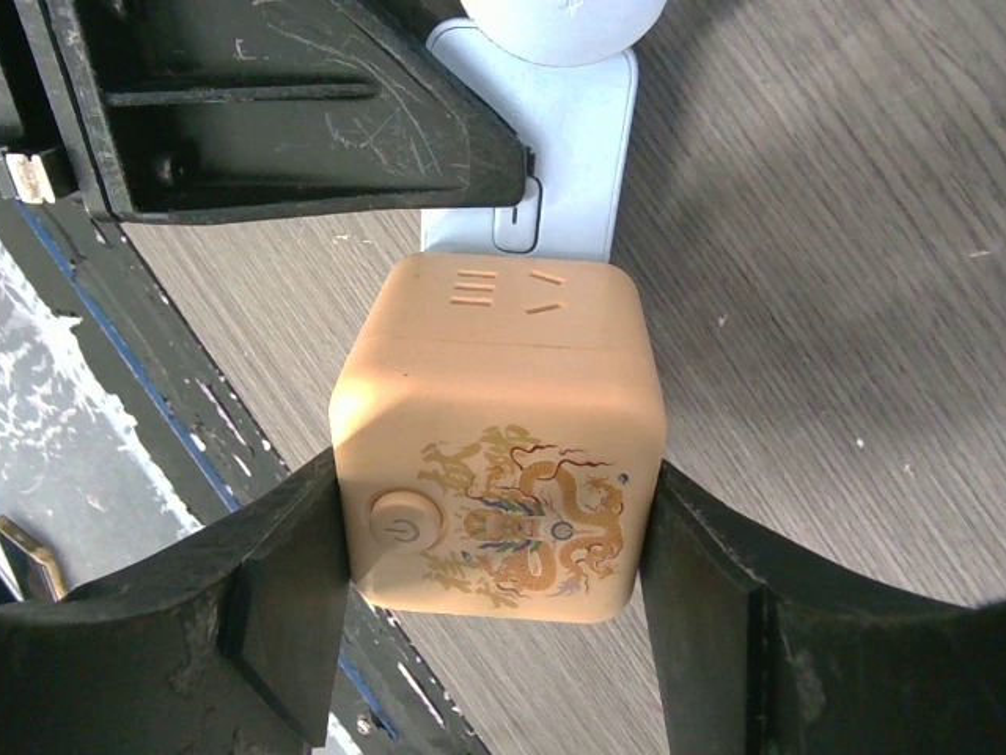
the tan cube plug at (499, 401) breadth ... 5.4cm
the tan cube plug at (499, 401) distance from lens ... 10.7cm
